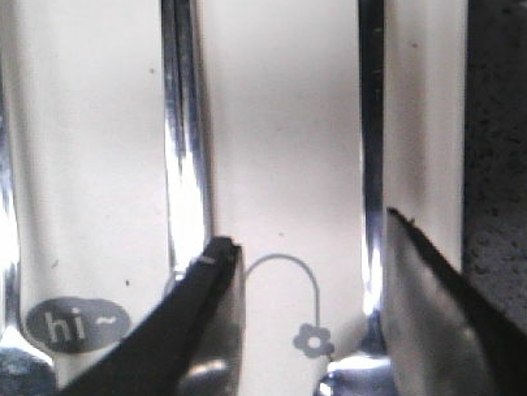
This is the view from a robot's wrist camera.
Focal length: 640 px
lateral and vertical TCP move to the silver fork seen at x=13, y=374 (cm; count right and up as positive):
[-8.6, -6.5]
tool tip to the silver fork seen at x=13, y=374 along axis (cm):
4.7
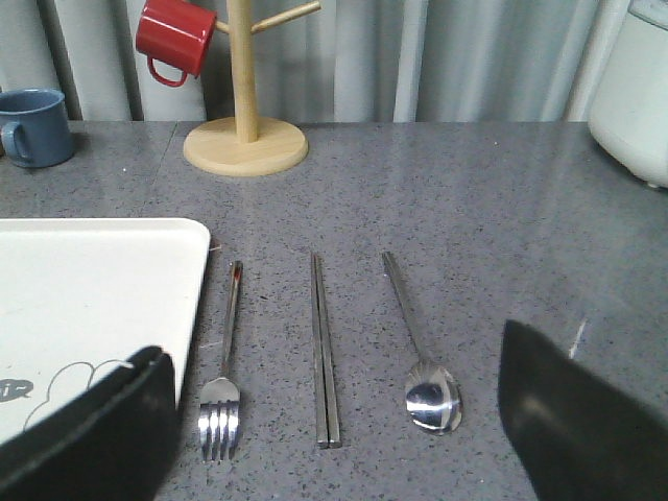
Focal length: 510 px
lateral and vertical TCP move to the spoon seen at x=432, y=391 (cm; count right and up as positive):
[6.3, -14.4]
tool tip to the spoon seen at x=432, y=391 along axis (cm):
18.7
